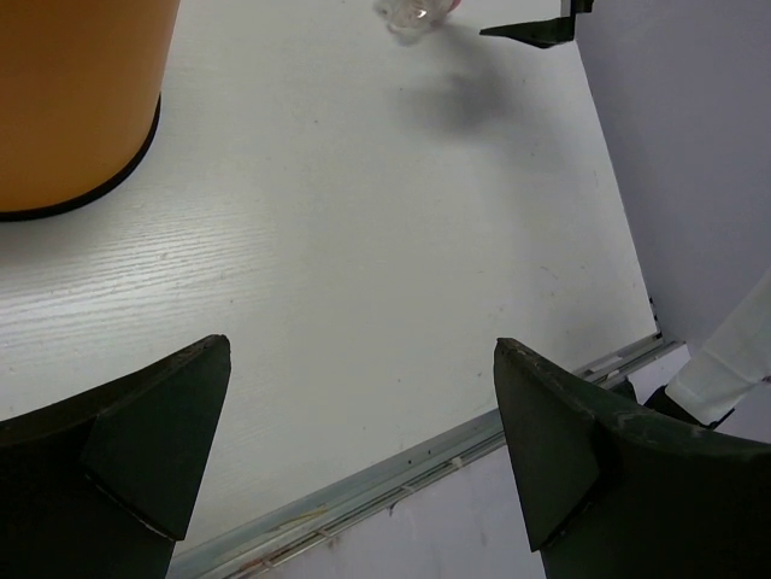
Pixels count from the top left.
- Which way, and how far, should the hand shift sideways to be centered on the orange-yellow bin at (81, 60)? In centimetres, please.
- left: 12.8 centimetres
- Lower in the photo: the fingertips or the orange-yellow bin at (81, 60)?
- the fingertips
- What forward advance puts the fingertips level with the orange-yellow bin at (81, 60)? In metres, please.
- 0.131 metres
